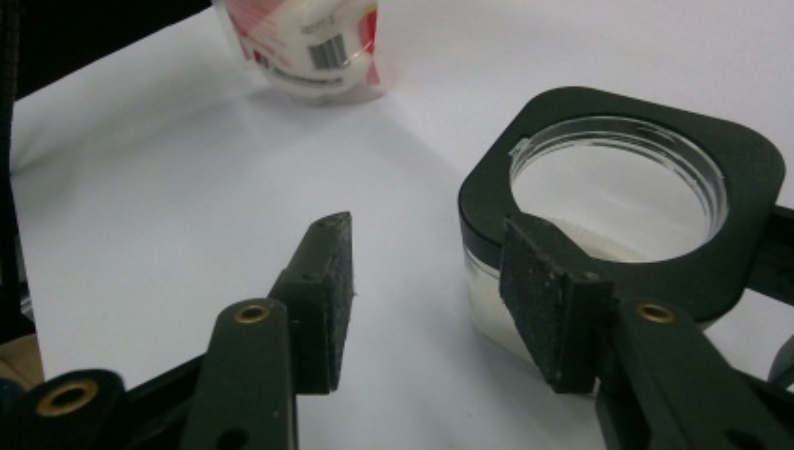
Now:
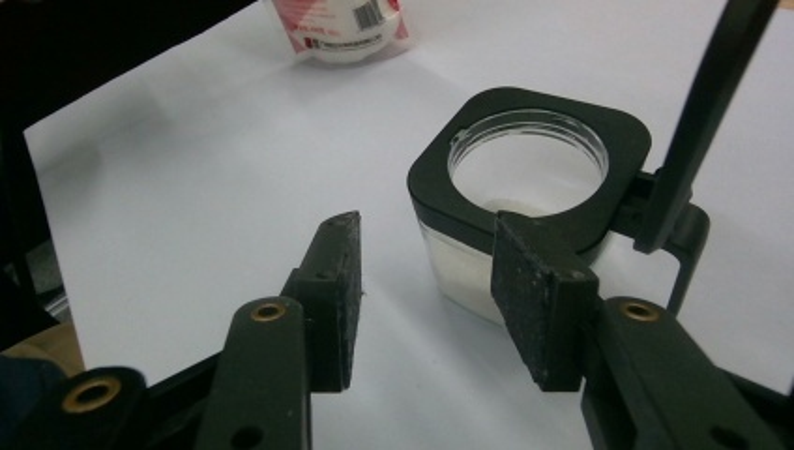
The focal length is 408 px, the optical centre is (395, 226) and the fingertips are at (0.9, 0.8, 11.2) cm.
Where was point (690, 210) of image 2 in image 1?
out of view
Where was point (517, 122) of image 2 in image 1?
[589, 132]
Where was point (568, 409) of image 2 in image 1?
out of view
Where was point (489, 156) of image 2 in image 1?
[551, 171]
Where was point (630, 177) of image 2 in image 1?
[763, 212]
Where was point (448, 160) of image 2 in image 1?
[510, 175]
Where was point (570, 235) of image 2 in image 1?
[690, 292]
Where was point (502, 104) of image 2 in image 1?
[573, 108]
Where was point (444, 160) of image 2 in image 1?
[505, 175]
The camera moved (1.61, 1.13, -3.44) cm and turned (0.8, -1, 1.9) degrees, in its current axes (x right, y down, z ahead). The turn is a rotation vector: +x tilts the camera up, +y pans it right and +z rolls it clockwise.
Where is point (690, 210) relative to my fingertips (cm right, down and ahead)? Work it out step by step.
Same point in image 1: out of view, so can't triangulate
Depth ≈ 13.1 cm
Right of the camera = (x − centre x) × depth / focal length = (690 − 395) × 13.1 / 408 = 9.5 cm
Down from the camera = (y − centre y) × depth / focal length = (210 − 226) × 13.1 / 408 = -0.5 cm
Offset = (right, down, depth) − fingertips = (9.5, -0.5, 13.1) − (0.9, 0.8, 11.2) = (8.6, -1.3, 1.9) cm
Between the fingers? no
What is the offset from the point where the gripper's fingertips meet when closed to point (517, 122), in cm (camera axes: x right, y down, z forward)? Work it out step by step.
Same point in image 1: (589, 132)
Lens distortion: small
Corrected for the turn = (589, 132) rotated by (-0.8, 1, -1.9) degrees = (594, 131)
Disparity in x = 594 − 517 = 77 px
Pixels from centre = 594 − 395 = 199 px
Depth = (focal length × move right − pixels from centre × move ahead) / disparity = (408 × 1.61 − 199 × (-3.44)) / 77 = (656.88 − (-684.56)) / 77 = 1341.44 / 77 = 17.4 cm
Right of the camera = (x − centre x) × depth / focal length = (517 − 395) × 17.4 / 408 = 5.2 cm
Down from the camera = (y − centre y) × depth / focal length = (122 − 226) × 17.4 / 408 = -4.4 cm
Offset = (right, down, depth) − fingertips = (5.2, -4.4, 17.4) − (0.9, 0.8, 11.2) = (4.3, -5.2, 6.2) cm
Between the fingers? no
